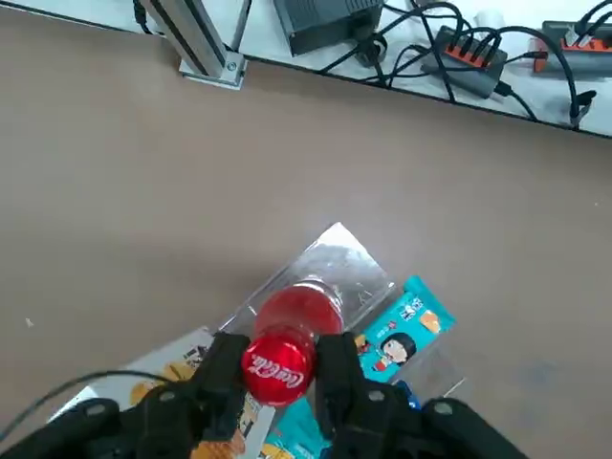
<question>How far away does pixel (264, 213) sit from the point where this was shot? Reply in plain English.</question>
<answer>The z-distance from the camera to pixel (264, 213) is 48.0cm.</answer>
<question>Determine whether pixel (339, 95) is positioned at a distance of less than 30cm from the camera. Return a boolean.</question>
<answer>false</answer>
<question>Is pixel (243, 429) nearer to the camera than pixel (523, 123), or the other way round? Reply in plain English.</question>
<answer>Comparing pixel (523, 123) and pixel (243, 429), the smaller distance from the camera belongs to pixel (243, 429).</answer>
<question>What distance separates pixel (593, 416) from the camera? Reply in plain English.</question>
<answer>Seen from the camera, pixel (593, 416) lies at a depth of 44.1cm.</answer>
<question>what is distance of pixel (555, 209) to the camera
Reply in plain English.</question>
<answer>From where the picture was taken, pixel (555, 209) is about 45.9cm away.</answer>
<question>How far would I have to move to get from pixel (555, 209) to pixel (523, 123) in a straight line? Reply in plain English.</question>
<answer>Taking depth into account, pixel (555, 209) and pixel (523, 123) are 11.6cm apart.</answer>
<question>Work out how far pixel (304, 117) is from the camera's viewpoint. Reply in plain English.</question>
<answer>Pixel (304, 117) appears at a camera distance of 48.5cm.</answer>
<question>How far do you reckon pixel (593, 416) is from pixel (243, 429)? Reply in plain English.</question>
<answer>Pixel (593, 416) and pixel (243, 429) sit about 43.9cm from each other.</answer>
